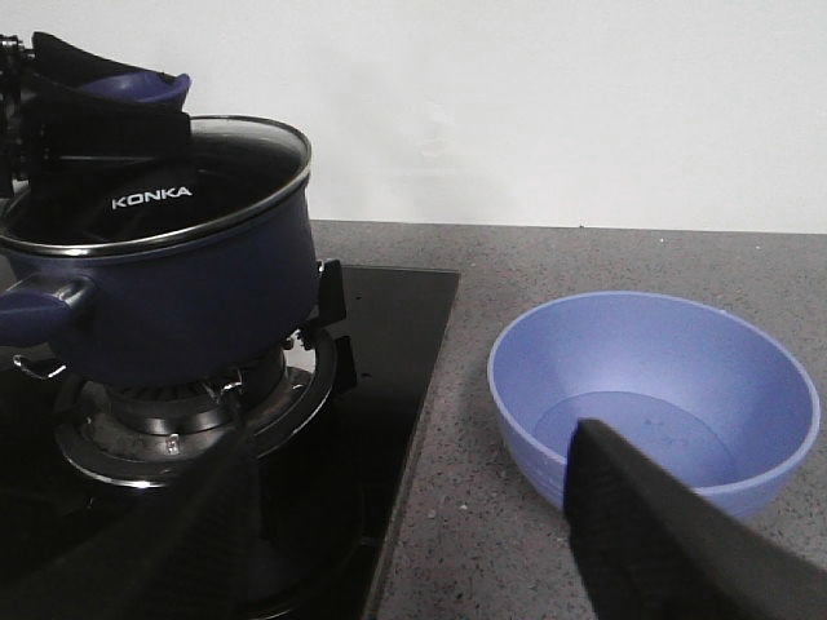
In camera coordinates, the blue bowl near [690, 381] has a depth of 36.4 cm.
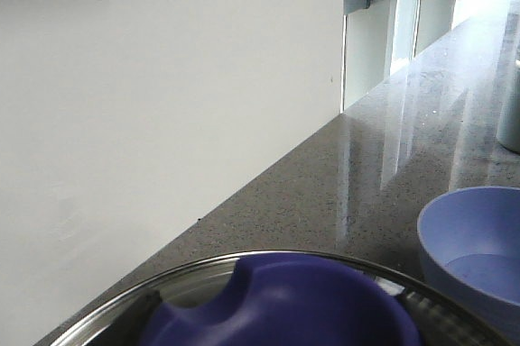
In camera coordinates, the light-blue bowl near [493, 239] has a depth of 40.4 cm.
